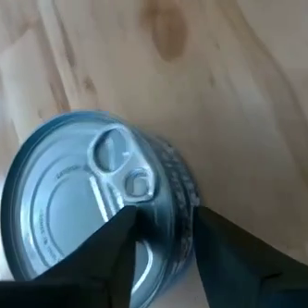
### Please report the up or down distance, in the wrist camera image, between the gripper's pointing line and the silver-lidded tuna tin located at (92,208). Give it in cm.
up 0.2 cm

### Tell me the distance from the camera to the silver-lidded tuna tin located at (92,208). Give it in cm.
about 11.5 cm

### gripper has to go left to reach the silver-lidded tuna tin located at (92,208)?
yes

